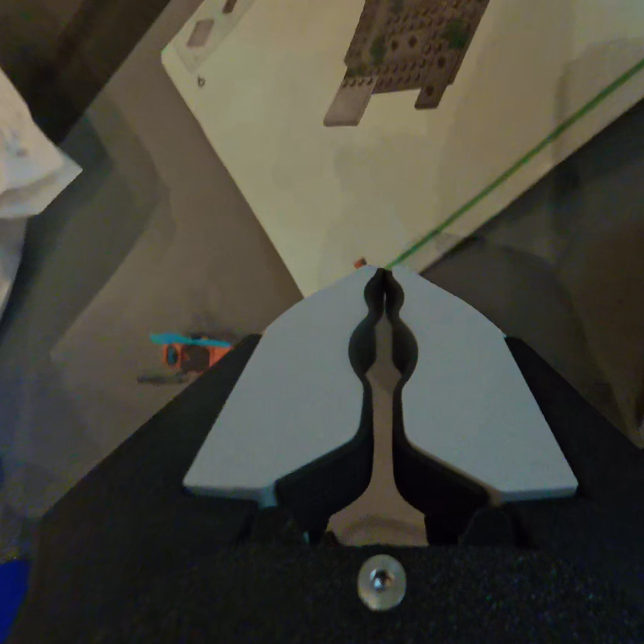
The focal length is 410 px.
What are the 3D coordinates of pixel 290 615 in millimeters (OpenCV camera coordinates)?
(-3, 33, 49)

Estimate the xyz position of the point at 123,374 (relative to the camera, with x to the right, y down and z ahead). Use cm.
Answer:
(-11.2, 2.9, 26.8)

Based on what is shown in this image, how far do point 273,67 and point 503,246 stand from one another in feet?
0.449

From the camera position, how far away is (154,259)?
0.247 meters

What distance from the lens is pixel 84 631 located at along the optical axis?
0.181 ft

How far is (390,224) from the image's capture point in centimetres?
17.3

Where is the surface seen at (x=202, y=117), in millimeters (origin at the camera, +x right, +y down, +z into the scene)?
(-58, -106, 218)

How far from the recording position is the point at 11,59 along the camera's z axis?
0.289 m

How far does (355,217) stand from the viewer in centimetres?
18.1

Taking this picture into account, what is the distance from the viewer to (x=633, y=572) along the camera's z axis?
5.0cm

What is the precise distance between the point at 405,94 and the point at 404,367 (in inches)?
4.73

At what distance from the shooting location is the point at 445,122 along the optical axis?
0.494 feet

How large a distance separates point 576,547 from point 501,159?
0.131m

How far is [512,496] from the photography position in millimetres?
61

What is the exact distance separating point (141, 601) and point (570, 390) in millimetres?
75

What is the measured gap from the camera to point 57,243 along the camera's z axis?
0.936ft
